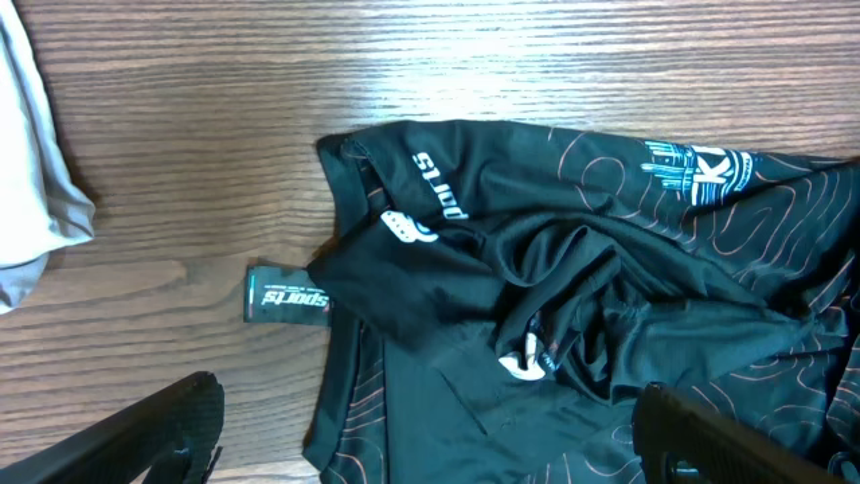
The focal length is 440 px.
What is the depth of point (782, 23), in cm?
23.0
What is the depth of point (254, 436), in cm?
24.1
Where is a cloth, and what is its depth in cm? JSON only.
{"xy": [46, 207], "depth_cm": 16.9}
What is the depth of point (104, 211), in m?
0.203
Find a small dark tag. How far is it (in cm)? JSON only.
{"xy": [285, 300], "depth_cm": 22.4}
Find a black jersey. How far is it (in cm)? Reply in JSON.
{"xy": [566, 266], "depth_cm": 22.2}
